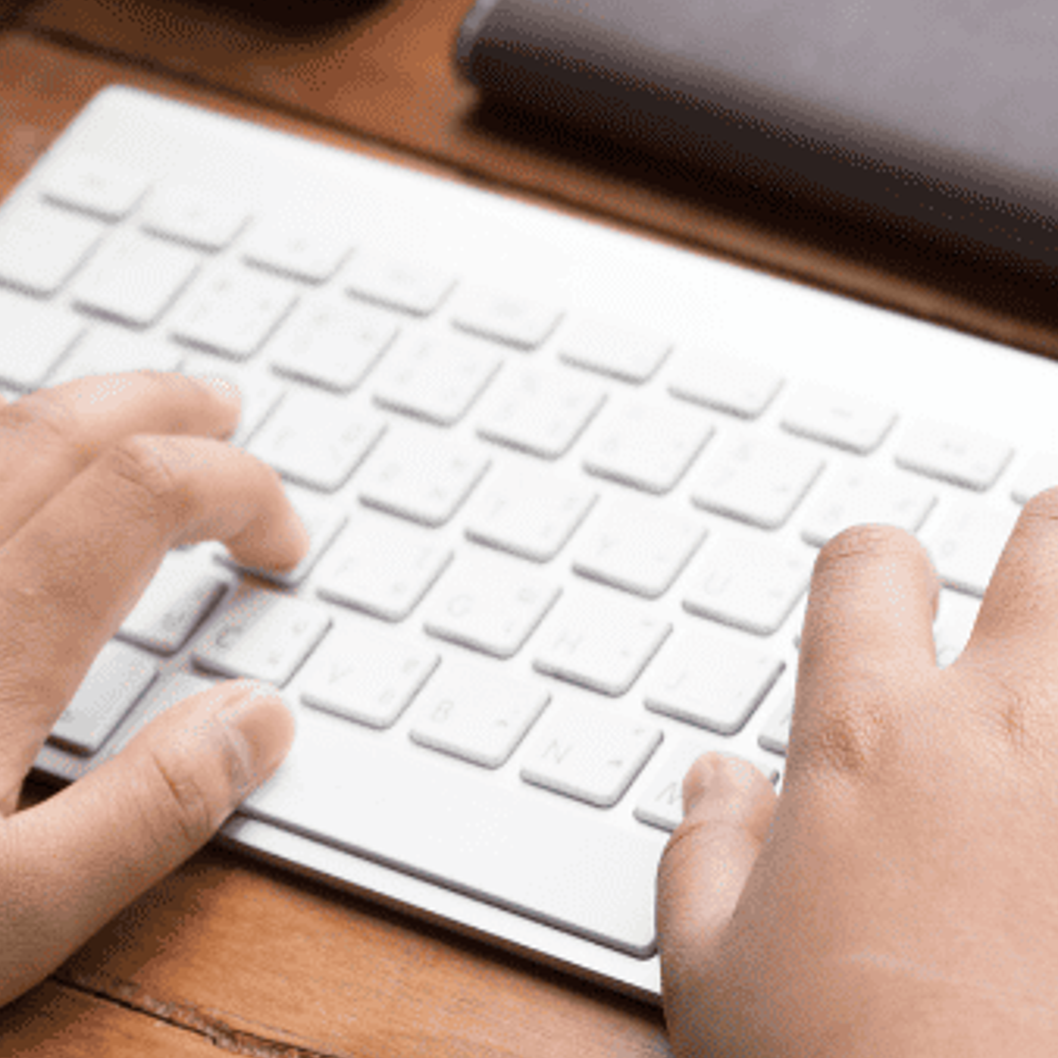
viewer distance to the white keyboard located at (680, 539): 55 centimeters
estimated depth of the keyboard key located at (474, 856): 51 centimeters
